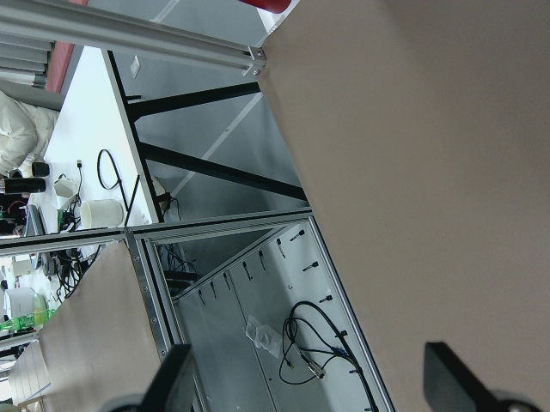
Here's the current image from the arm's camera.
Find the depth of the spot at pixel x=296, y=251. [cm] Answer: Somewhere near 163.2 centimeters.
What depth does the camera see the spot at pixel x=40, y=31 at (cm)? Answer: The depth is 40.1 centimeters.
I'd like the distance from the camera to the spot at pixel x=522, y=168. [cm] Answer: Its depth is about 37.2 centimeters.
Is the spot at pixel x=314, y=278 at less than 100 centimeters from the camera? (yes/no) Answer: No
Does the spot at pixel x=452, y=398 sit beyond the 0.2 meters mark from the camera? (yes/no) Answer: No
